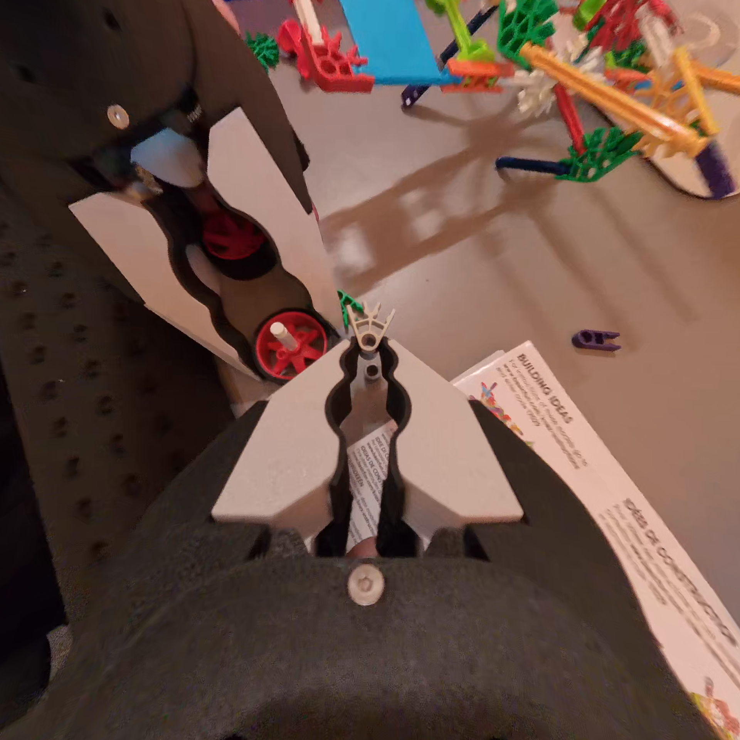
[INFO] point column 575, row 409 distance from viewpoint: 6.0 in
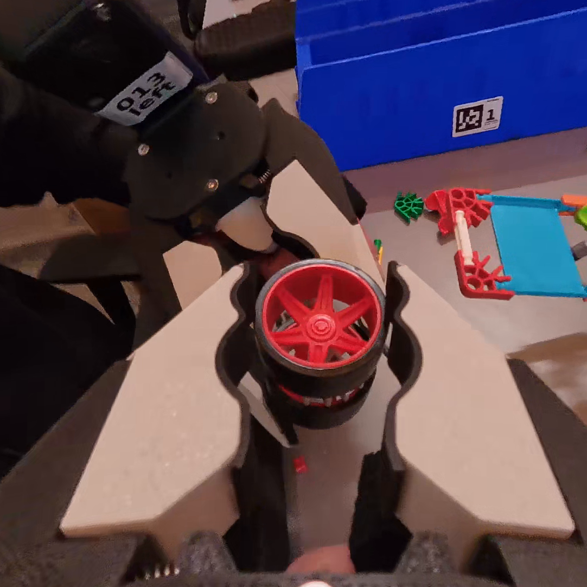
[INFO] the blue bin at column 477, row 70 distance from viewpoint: 13.2 in
